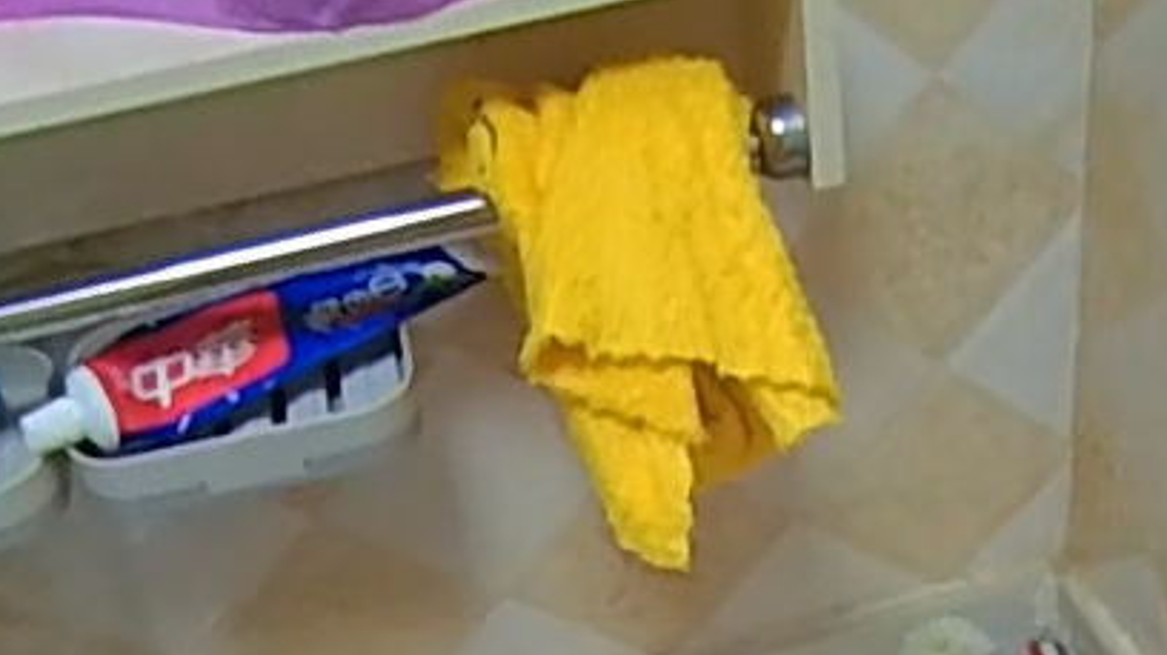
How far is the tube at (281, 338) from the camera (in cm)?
62.7
